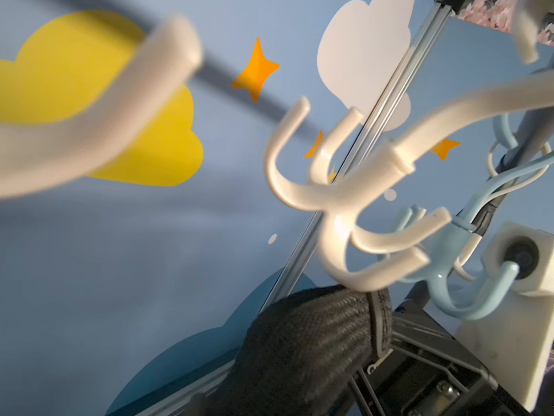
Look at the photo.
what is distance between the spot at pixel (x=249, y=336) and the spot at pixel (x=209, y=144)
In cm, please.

Just about 30.9cm.

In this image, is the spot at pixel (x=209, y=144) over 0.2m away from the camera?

Yes

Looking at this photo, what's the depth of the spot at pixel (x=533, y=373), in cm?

It's 17.8cm away.

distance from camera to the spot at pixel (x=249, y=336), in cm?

Approximately 10.3cm.

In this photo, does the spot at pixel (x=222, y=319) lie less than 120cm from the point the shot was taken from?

Yes

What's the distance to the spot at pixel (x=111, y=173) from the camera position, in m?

The camera is 0.302m from the spot at pixel (x=111, y=173).

